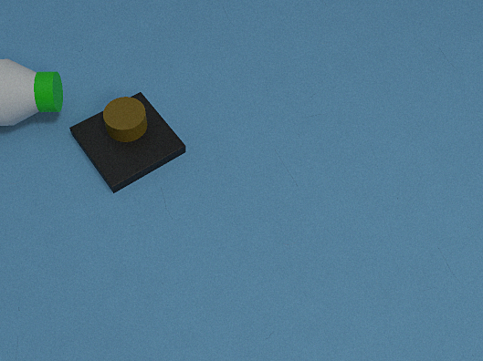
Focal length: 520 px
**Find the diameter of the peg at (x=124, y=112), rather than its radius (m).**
0.031 m

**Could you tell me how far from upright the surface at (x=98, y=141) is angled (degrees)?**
90 deg

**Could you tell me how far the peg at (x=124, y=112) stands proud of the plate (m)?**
0.015 m

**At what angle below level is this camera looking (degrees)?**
59 deg

